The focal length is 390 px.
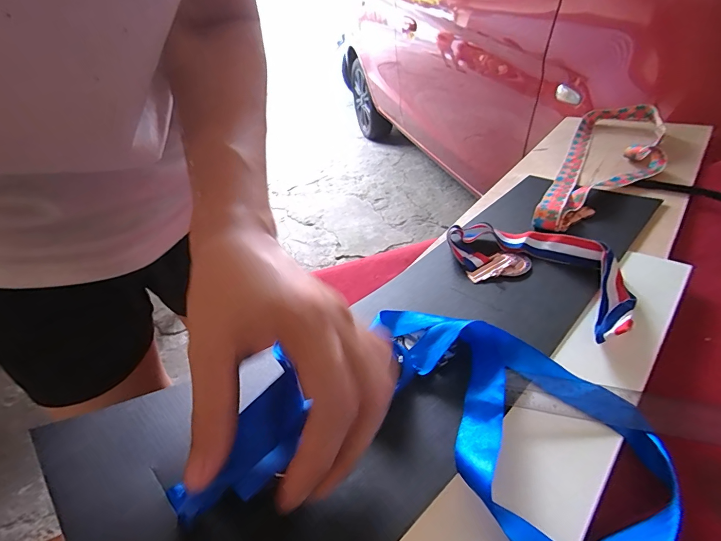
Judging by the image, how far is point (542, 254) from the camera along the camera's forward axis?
38.0 cm

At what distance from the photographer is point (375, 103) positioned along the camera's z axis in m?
2.44

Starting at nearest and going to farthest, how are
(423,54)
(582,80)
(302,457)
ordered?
1. (302,457)
2. (582,80)
3. (423,54)

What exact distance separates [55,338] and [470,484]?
43.7cm

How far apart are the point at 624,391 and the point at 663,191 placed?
1.004ft

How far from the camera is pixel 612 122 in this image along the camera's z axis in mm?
630

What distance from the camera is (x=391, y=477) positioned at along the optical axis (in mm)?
215

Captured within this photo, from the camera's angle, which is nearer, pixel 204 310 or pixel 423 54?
pixel 204 310

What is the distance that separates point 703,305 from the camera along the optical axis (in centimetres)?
32.1

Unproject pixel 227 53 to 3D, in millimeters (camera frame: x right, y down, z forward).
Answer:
(-108, -177, 316)

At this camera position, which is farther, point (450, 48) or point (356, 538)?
point (450, 48)

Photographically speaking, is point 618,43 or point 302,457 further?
point 618,43

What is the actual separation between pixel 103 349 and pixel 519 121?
150.8cm

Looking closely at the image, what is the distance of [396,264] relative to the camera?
16.08 inches

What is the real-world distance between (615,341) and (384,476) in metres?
0.20

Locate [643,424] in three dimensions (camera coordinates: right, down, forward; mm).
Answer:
(172, 93, 235)

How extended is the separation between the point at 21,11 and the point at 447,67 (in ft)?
7.62

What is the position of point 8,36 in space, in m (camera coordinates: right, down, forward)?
(-0.154, -0.103, 0.170)

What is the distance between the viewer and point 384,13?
2.12 metres

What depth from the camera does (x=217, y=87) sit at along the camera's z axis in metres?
0.31

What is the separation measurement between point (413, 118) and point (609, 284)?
160.1cm

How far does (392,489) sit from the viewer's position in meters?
0.21

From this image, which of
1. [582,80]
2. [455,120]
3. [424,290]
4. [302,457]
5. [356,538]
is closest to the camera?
[302,457]
